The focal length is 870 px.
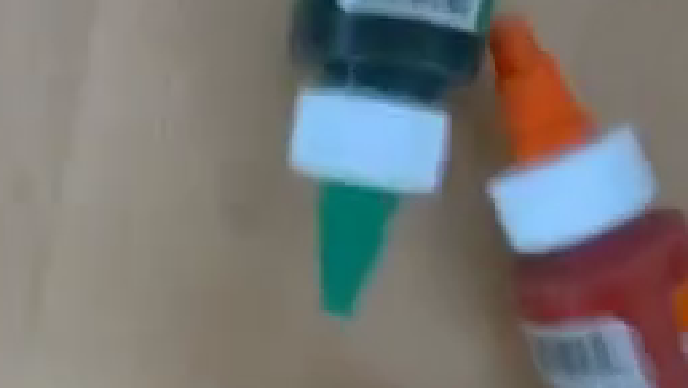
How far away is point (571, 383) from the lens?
0.160 meters

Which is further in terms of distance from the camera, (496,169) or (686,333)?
(496,169)

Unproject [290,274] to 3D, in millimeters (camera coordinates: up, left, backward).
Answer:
(-17, 11, -180)

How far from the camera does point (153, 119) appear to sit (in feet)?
0.573

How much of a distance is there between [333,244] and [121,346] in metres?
0.053

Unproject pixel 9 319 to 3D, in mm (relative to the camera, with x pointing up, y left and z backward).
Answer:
(-26, 69, -172)

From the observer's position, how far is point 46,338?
0.570 feet

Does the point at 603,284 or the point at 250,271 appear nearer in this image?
the point at 603,284

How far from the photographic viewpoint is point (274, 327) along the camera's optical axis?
0.591 feet

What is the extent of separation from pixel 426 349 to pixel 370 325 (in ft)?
0.044

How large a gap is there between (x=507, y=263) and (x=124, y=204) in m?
0.081

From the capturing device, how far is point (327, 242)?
158 mm

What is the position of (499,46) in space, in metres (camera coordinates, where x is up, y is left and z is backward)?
(0.026, -0.028, -0.164)

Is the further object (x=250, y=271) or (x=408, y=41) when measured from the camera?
(x=250, y=271)

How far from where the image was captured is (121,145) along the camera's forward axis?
0.174 m

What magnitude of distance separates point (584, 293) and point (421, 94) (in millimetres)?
44

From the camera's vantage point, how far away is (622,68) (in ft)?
0.616

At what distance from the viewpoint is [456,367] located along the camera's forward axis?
186mm

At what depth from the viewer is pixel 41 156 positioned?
17.2cm

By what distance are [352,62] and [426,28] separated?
0.013m

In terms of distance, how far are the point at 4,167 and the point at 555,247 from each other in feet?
0.353
